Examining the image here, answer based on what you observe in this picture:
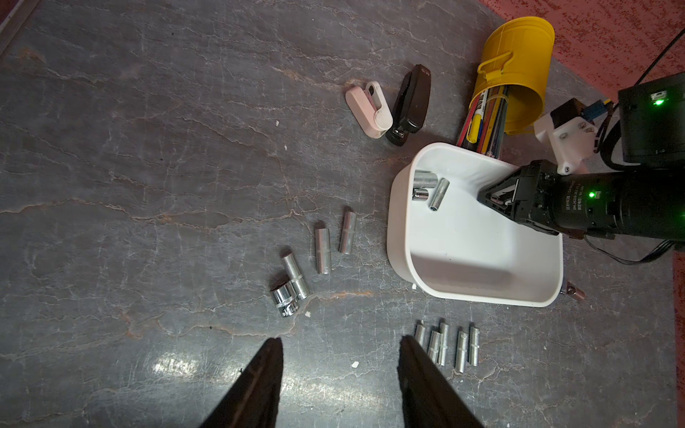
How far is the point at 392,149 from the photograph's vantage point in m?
0.337

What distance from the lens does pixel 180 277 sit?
0.776 ft

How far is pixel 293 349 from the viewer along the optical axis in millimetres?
261

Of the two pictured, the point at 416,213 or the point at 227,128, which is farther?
the point at 416,213

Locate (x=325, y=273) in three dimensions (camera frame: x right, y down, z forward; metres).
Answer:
(-0.016, 0.064, 0.268)

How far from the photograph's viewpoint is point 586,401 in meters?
0.394

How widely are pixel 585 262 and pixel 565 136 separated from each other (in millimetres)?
296

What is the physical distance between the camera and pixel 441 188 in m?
0.345

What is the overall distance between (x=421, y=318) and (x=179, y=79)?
0.392 meters

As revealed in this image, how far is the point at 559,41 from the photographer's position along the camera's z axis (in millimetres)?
486

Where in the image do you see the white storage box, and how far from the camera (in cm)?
(477,259), 35.5 cm

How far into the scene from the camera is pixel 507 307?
365 mm

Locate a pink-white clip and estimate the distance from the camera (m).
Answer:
(368,110), 0.305 m

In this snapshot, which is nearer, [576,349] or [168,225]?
[168,225]

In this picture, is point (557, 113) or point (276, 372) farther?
point (557, 113)

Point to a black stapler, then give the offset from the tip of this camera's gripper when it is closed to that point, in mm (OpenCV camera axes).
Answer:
[410,103], offset (89, -180, 208)

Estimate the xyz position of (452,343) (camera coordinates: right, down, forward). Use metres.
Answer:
(0.153, 0.167, 0.326)

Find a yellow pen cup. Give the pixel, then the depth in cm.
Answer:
[514,74], 32.0 cm

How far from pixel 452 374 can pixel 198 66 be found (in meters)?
0.475

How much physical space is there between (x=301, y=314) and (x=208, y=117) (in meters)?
0.229

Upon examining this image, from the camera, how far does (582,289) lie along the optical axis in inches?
16.73
